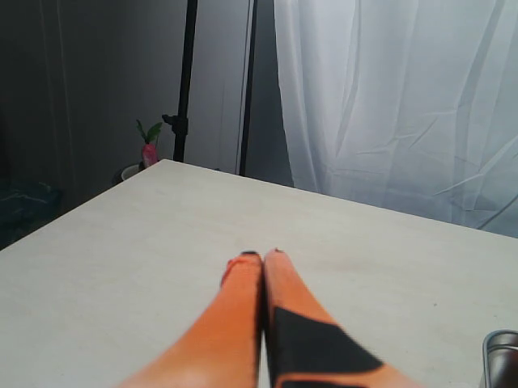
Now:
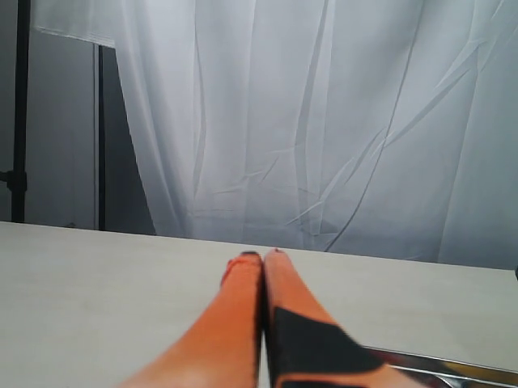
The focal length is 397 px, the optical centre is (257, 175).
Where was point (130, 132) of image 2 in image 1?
[279, 86]
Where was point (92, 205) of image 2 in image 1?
[235, 154]
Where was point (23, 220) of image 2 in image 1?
[182, 159]
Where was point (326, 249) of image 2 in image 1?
[480, 226]
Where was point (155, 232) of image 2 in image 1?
[293, 184]
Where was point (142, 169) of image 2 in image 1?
[286, 123]
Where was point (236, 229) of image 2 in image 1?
[377, 192]
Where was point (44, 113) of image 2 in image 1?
[201, 65]
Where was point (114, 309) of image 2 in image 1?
[262, 250]
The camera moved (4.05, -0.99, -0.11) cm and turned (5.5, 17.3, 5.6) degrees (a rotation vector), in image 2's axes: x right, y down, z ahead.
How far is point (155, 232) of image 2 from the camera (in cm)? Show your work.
In image 1: (293, 184)
Lens distortion: small
Corrected for the turn = (293, 184) rotated by (-5.5, -17.3, -5.6) degrees = (174, 225)
Disparity in x = 174 − 155 = 19 px
Pixels from centre = 174 − 257 = -83 px
Depth = (focal length × move right − pixels from centre × move ahead) ÷ disparity = (397 × 4.05 − (-83) × (-0.11)) ÷ 19 = (1607.85 − 9.13) ÷ 19 = 1598.72 ÷ 19 = 84.1 cm
